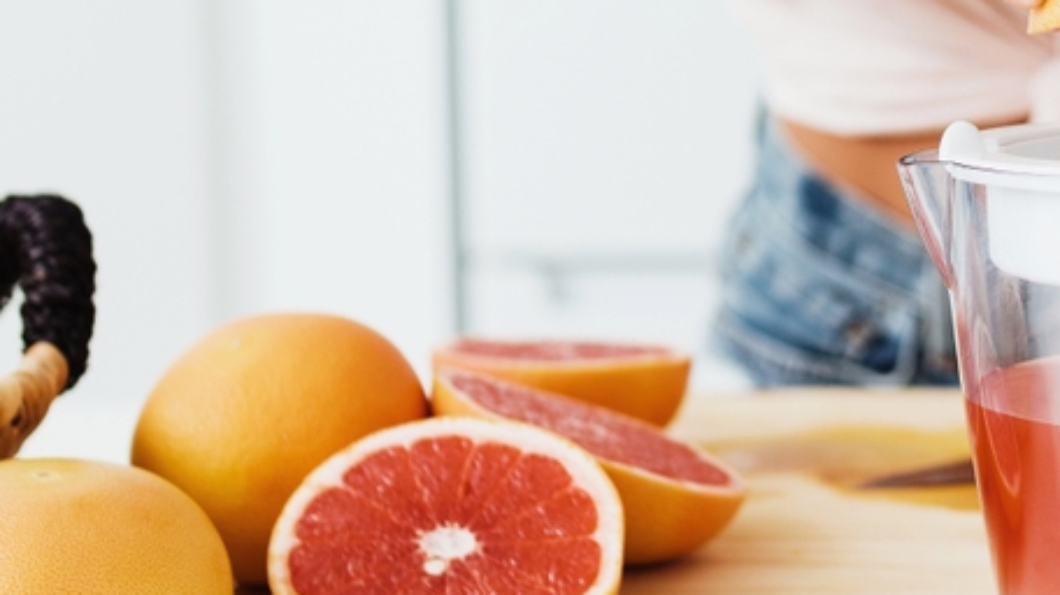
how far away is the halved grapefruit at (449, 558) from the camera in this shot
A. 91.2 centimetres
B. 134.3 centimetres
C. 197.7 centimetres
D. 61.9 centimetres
A.
